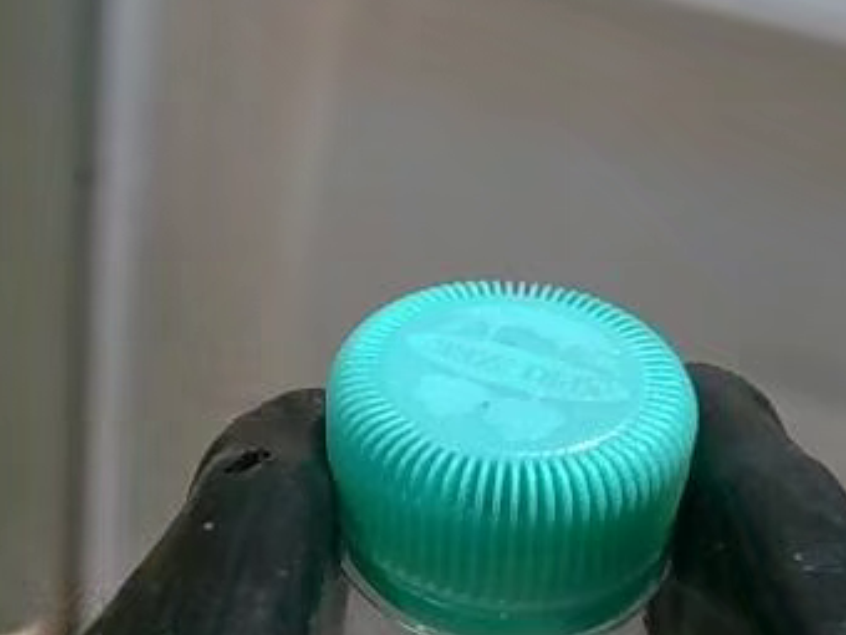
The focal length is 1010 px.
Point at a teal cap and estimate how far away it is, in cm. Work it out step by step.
Position in the image: (516, 437)
Endpoints: (329, 463), (690, 463)
Apparent size = 690 - 329 = 361 px
Physical size ≈ 2.9 cm
Distance = focal length × physical size / apparent size = 1010 × 2.9 / 361 = 8.1 cm
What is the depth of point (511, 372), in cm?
8.5
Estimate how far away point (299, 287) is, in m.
0.339
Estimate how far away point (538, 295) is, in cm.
9.8
